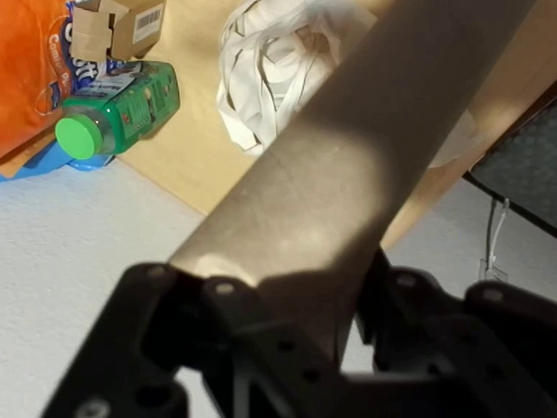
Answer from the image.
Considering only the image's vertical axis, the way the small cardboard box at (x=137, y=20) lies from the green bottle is up.
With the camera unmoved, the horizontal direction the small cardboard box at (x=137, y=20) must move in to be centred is right.
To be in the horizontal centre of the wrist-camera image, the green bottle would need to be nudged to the right.
